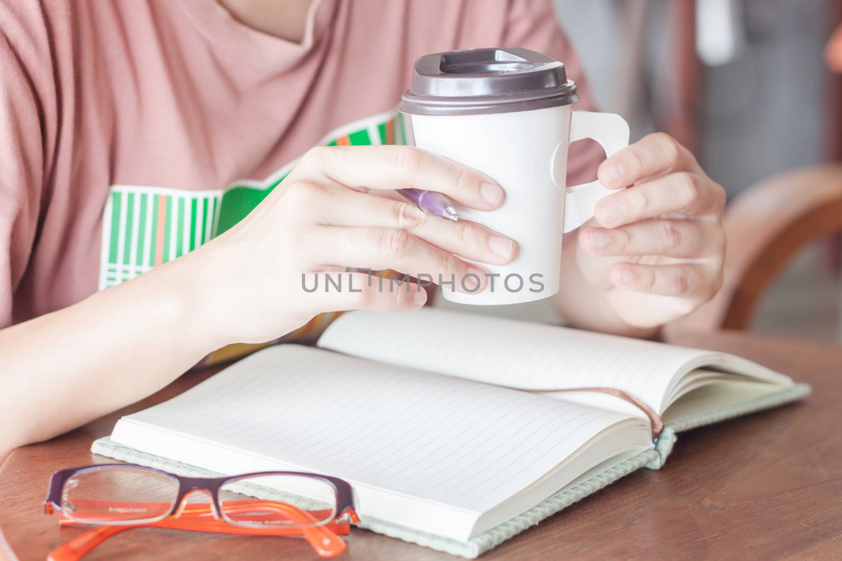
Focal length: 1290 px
**Distance, the purple eyeglass frame at pixel (x=203, y=483) to the purple pen at pixel (x=431, y=203) in cm? Format: JSON**
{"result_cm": 18}

**Distance, the brown plastic cup lid at pixel (x=488, y=83) to the point at (x=462, y=245) in cm? Format: JSON**
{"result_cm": 9}

**Distance, the point at (x=49, y=459) to the point at (x=622, y=370) in cm? Format: JSON**
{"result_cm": 33}

**is the point at (x=49, y=459) closer than 100 centimeters to the camera
Format: JSON**
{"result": true}

